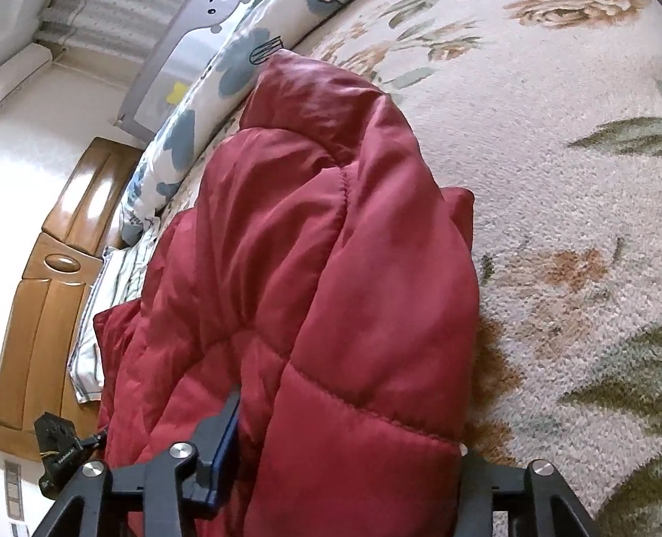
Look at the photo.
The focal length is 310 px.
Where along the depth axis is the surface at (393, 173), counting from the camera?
Approx. 9.4 cm.
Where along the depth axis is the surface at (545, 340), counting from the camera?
Approx. 10.4 cm.
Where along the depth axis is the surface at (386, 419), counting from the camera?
Approx. 6.5 cm.
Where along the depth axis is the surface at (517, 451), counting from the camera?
Approx. 9.0 cm.
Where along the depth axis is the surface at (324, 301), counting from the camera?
Approx. 8.0 cm.
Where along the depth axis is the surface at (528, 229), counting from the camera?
Approx. 13.0 cm.
